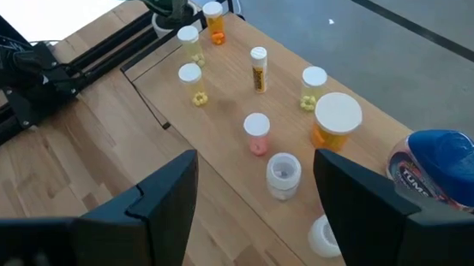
Query: To line the hand up with the big blue-lidded bottle located at x=435, y=168, how far left or right, and how far up or down? Tell me briefly.
Result: Roughly 150 mm right and 63 mm down.
Query: fingertips to the big blue-lidded bottle located at x=435, y=168, forward component along the tool axis only? Tell me briefly.
Result: Something like 95 mm.
